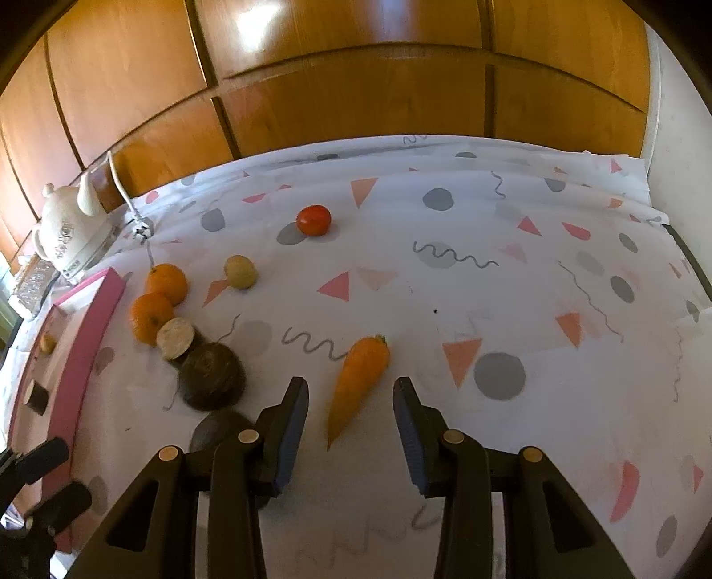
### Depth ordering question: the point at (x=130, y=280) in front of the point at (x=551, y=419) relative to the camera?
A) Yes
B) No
B

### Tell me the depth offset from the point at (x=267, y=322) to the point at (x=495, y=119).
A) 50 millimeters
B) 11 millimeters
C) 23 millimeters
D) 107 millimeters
D

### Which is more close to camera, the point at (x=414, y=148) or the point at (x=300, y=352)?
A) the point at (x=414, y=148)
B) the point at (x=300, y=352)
B

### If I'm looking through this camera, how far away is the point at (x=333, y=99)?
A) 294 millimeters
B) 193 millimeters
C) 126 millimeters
A

